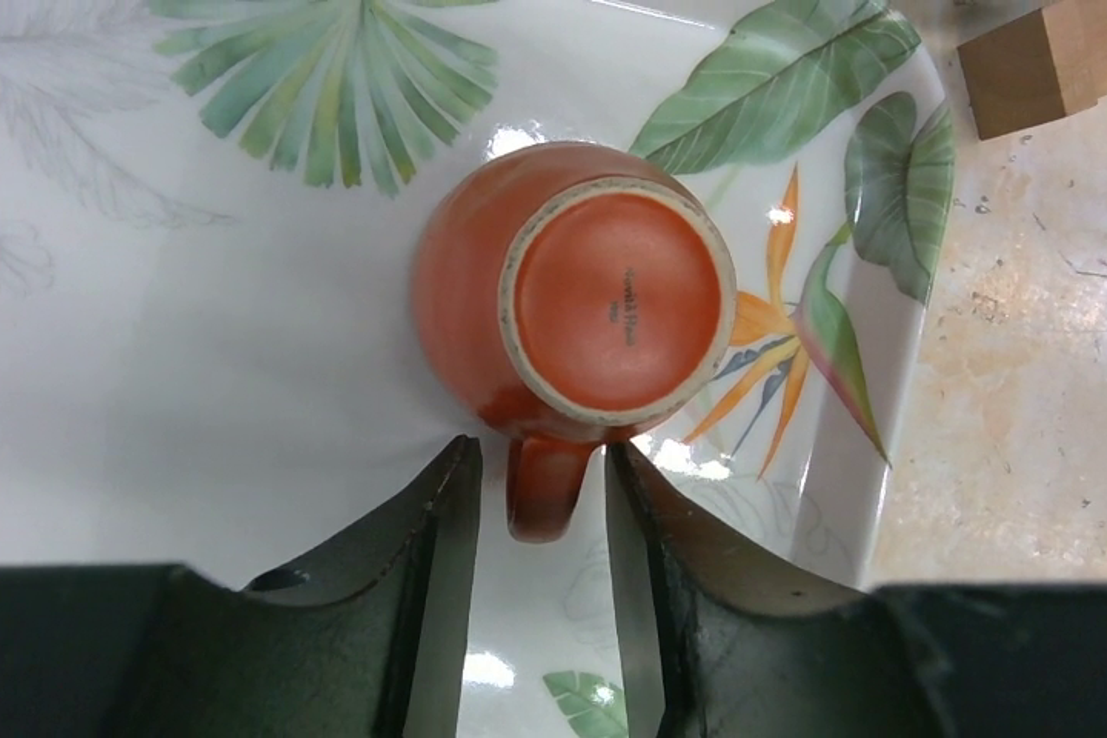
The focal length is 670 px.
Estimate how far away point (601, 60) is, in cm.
15.1
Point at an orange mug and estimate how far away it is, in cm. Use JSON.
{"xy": [572, 272], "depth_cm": 10.2}
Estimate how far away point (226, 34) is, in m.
0.138
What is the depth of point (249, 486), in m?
0.150
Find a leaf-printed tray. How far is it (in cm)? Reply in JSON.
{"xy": [174, 162], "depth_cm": 13.9}
